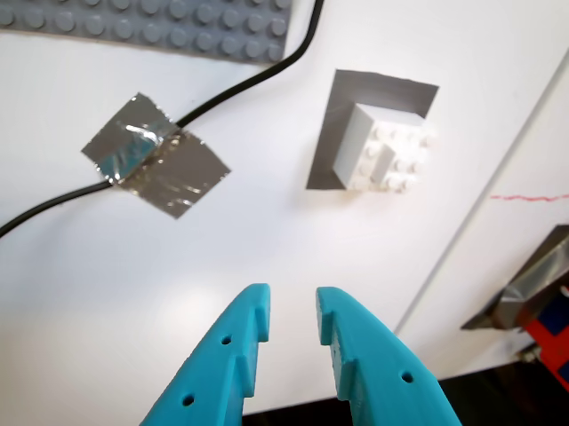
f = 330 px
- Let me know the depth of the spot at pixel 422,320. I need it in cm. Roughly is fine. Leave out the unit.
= 28
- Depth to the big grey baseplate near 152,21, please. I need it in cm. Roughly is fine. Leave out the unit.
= 10
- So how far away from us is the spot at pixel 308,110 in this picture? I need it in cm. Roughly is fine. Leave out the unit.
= 13
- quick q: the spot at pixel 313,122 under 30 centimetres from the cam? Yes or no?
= Yes.
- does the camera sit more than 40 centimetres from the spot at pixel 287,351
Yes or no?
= No.
